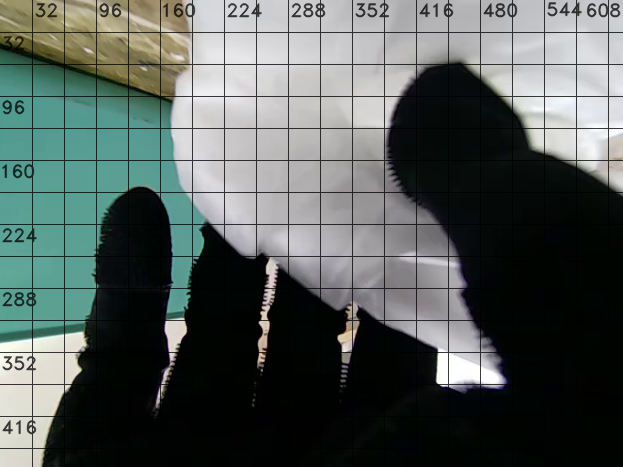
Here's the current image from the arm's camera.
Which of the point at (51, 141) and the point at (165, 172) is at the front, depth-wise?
Going with the point at (51, 141).
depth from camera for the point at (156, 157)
Roughly 22.0 cm from the viewpoint.
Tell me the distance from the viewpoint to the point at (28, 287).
Estimated at 17.8 cm.
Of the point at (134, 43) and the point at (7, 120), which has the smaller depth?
The point at (134, 43) is the nearer one.
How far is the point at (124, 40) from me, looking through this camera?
13.0 cm or so.
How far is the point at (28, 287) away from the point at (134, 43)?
About 14.1 cm, straight-line.
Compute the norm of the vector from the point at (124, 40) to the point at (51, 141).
About 8.4 cm, straight-line.
